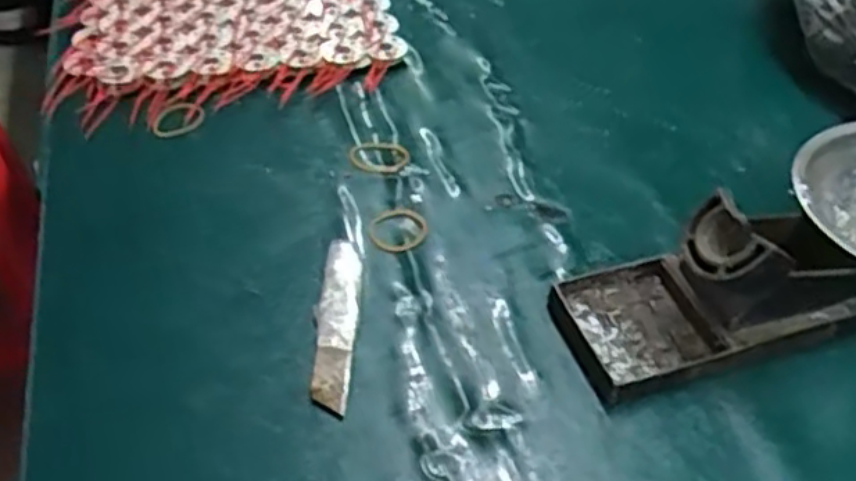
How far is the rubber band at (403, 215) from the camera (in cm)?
49.2
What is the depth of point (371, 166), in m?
0.536
